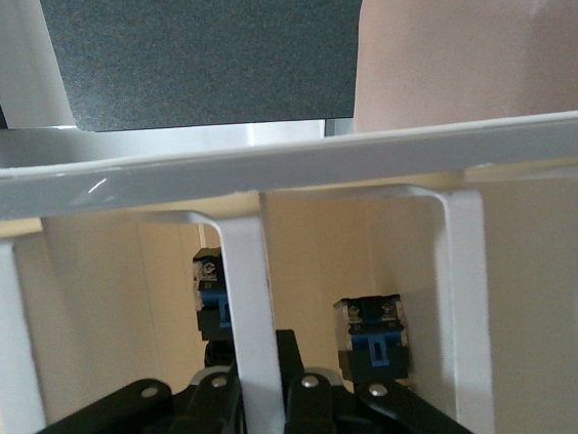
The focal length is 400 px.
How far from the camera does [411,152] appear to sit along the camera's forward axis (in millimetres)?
104

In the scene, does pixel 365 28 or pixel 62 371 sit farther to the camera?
pixel 365 28

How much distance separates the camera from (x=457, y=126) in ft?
0.35

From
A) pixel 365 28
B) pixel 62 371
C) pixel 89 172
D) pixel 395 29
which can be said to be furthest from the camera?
pixel 365 28

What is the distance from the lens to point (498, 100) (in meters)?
0.24

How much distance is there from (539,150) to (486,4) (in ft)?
0.63

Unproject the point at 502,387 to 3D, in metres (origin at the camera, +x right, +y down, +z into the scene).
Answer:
(0.125, 0.100, 0.228)

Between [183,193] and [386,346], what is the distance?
0.437 ft

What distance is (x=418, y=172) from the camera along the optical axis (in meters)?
0.11

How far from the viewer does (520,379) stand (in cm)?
21.2

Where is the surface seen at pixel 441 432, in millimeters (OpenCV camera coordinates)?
(37, 52, 94)

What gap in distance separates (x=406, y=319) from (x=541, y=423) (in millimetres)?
91

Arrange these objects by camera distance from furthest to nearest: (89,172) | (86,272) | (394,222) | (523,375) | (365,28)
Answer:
(365,28) > (523,375) > (394,222) > (86,272) > (89,172)

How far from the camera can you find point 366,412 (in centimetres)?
10.9

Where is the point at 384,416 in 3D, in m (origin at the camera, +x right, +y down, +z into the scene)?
(0.025, 0.052, 0.103)

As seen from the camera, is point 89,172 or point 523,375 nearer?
point 89,172

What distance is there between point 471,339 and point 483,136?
0.06 m

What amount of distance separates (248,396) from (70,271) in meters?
0.07

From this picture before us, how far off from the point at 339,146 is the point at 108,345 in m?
0.12

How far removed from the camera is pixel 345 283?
0.25m

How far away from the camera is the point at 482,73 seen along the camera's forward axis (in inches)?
10.16

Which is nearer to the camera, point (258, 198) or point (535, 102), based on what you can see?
point (258, 198)

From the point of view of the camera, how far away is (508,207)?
0.20 metres
